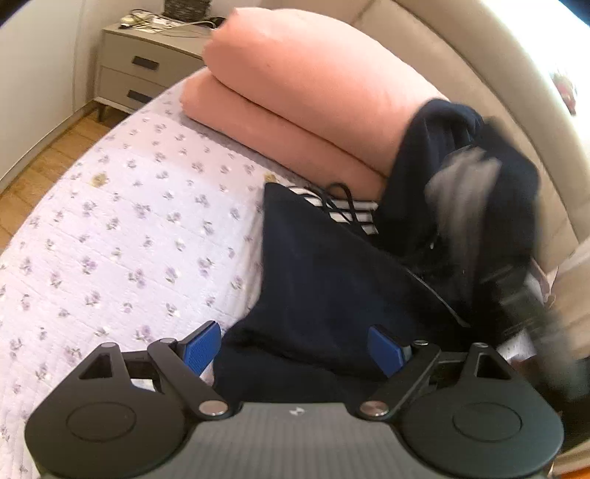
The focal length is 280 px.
For this image, is the dark navy hoodie at column 332, row 280 less than 0.56 m away from the camera?
a) No
b) Yes
b
What's the distance between the dark navy hoodie at column 332, row 280 and the grey nightstand at column 144, row 70?
a) 0.216 m
b) 0.976 m
c) 0.459 m
b
Tell me how far into the scene the flowered bedspread at column 122, row 236 sits, measured from the camera.
a) 0.234 m
b) 0.355 m
a
Distance of the striped sleeve at column 353, row 217 from the lens?
a) 0.853 m
b) 0.189 m
c) 0.401 m
d) 1.814 m
c
how far away is the striped sleeve at column 353, row 217 from the flowered bedspread at column 122, row 236
a) 0.310 m
b) 0.677 m
a
Is the grey nightstand at column 144, row 70 more in the foreground than the surface at column 362, row 268?
a) Yes
b) No
b
Straight-line distance, the surface at column 72, row 217 to the surface at column 415, row 110?
a) 0.423 m
b) 0.291 m
a
What distance separates the surface at column 72, row 217 from the camera?
a) 0.045 m
b) 0.021 m
c) 0.209 m
d) 0.097 m
c
